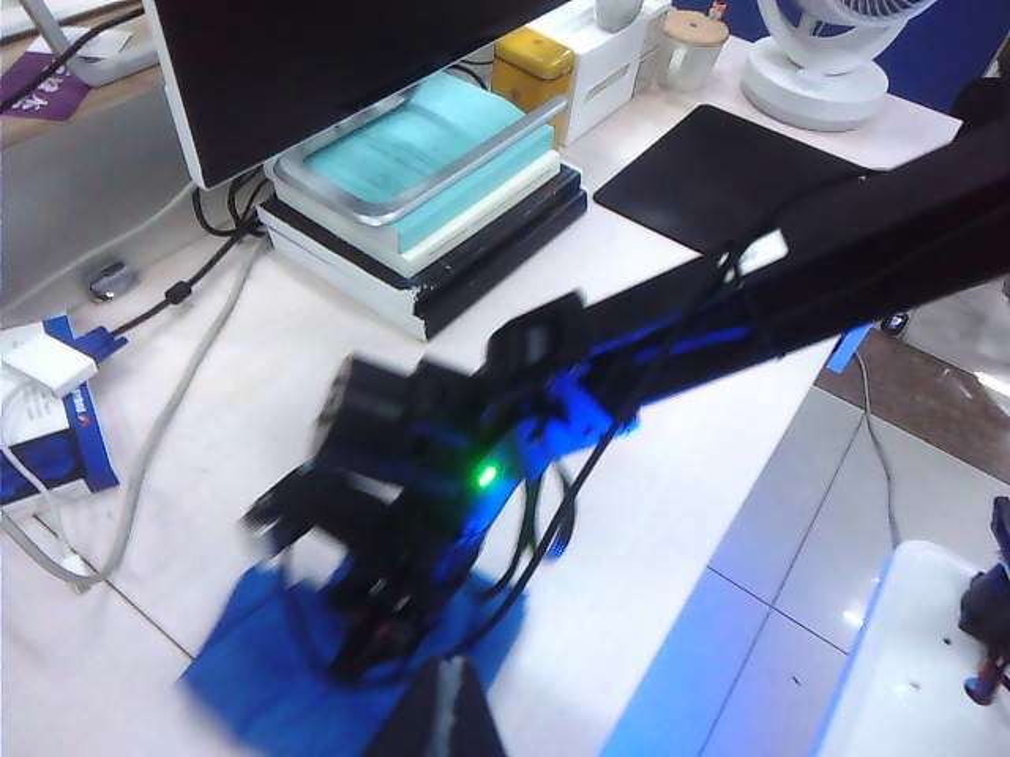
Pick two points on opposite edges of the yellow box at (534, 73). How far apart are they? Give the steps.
Real span ≈ 9.5 cm
Edges: (496, 54), (570, 91)
Span in pixels = √((570 - 496)² + (91 - 54)²) = 83 px
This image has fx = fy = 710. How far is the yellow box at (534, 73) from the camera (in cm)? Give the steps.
Distance from the camera = focal length × real span / span in pixels = 710 × 9.5 / 83 = 81.3 cm
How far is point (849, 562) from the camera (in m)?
1.441
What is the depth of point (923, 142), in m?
1.032
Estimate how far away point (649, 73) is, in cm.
103.5
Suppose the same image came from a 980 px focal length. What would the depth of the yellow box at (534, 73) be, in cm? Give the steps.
Distance from the camera = focal length × real span / span in pixels = 980 × 9.5 / 83 = 112.2 cm
